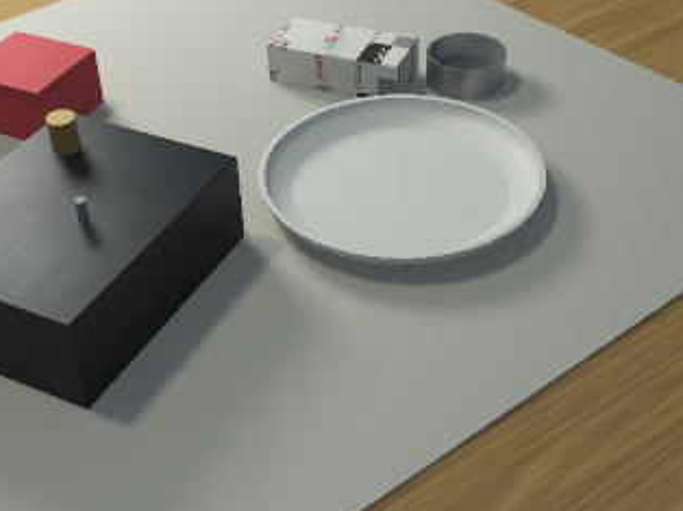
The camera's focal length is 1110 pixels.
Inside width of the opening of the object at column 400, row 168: 131 mm
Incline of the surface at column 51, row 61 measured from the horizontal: 0°
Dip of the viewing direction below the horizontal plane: 39°
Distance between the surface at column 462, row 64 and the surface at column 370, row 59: 61 mm
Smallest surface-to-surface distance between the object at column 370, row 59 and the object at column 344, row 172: 13 mm
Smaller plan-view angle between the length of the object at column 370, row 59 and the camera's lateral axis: 22°
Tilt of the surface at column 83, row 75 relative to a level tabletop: 89°
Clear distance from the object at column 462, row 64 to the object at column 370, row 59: 5 mm
